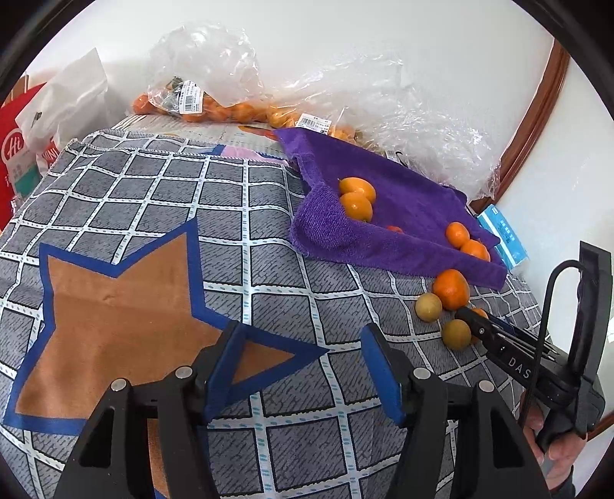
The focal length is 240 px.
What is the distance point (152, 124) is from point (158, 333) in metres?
0.311

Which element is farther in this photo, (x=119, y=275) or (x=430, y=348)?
(x=430, y=348)

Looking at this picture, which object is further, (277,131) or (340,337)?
(277,131)

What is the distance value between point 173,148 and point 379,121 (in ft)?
1.182

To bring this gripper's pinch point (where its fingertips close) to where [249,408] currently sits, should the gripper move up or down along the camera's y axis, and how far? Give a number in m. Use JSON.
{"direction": "down", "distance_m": 0.028}

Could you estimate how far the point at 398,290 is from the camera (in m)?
0.186

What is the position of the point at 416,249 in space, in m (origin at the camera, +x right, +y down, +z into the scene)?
(0.096, -0.014, 0.184)

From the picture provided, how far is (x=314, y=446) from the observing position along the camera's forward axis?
86mm

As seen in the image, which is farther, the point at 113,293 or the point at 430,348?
the point at 430,348

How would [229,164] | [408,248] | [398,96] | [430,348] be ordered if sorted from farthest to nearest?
[398,96] → [229,164] → [408,248] → [430,348]

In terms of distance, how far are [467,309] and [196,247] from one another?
0.735ft

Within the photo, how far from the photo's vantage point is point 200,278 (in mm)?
126

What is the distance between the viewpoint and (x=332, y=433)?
9.3cm

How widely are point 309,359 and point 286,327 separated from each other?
2.2 cm

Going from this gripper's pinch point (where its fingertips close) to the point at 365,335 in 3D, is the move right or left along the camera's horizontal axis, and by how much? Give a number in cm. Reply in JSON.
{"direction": "right", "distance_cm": 3.0}

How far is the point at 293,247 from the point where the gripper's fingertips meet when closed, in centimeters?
6.2

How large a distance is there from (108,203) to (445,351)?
29.7 centimetres

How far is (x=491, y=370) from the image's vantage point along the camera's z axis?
0.157 meters

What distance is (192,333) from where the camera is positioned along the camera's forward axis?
0.105 metres

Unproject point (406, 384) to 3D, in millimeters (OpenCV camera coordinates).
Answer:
(35, 40, 68)

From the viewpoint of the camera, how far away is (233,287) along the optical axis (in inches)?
5.16

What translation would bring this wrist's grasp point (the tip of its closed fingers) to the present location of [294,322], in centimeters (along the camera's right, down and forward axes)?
(-0.5, -0.3, 0.0)

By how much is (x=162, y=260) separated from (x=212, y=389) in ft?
0.295

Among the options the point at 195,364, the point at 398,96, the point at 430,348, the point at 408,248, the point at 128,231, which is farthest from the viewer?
the point at 398,96

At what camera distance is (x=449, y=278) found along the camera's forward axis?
18.7 cm

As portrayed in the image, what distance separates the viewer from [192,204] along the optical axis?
166mm

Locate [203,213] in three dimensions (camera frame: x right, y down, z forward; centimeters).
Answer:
(-7.5, -4.0, 16.3)
